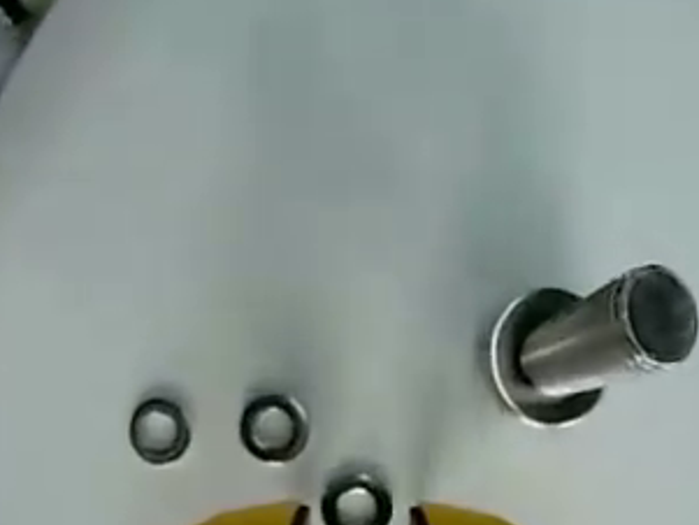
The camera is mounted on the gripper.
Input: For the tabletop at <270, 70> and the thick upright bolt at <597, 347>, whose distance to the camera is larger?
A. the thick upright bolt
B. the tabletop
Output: B. the tabletop
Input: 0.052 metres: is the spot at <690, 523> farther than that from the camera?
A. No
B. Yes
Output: B. Yes
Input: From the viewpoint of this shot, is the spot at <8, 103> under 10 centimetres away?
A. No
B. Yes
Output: A. No
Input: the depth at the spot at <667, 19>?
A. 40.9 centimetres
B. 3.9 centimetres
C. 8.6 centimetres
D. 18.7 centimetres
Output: D. 18.7 centimetres
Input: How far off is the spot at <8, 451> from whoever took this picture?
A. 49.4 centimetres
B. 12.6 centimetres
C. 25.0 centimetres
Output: B. 12.6 centimetres
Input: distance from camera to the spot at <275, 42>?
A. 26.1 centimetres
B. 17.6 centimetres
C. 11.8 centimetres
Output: B. 17.6 centimetres
